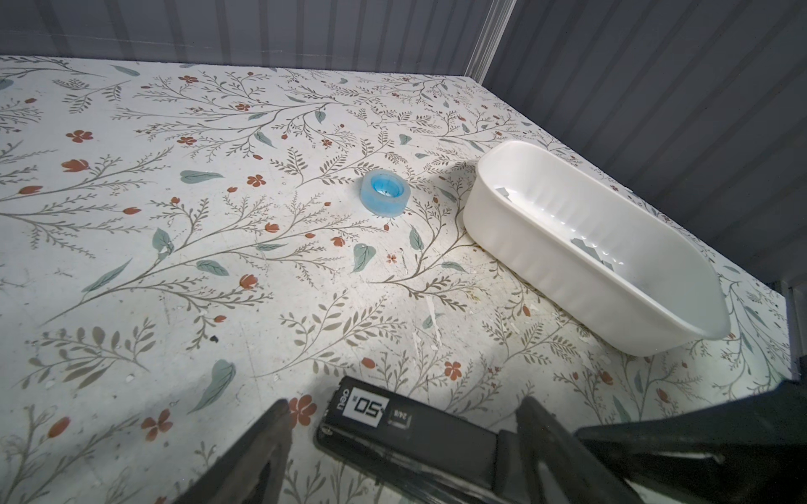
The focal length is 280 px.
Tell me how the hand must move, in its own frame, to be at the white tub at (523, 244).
Right by 114 mm, down by 24 mm and forward by 175 mm
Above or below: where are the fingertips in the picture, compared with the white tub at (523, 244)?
Below
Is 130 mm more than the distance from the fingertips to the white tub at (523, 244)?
No
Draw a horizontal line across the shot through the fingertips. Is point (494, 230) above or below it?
Above
